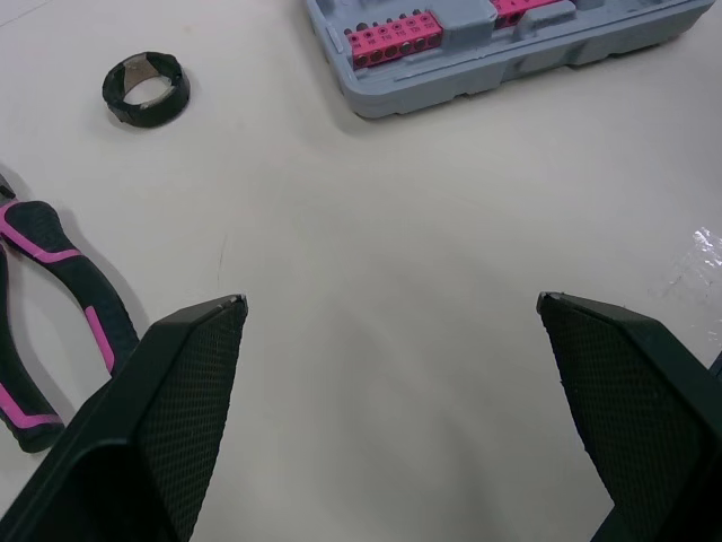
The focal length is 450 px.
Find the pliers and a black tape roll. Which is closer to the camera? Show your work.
Pliers: at (31, 228), depth ≈ 18.2 cm
Black tape roll: at (149, 64), depth ≈ 23.7 cm
Compare the depths: 18.2 < 23.7
Answer: pliers
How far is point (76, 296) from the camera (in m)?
0.169
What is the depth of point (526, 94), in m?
0.209
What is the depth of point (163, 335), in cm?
7.1
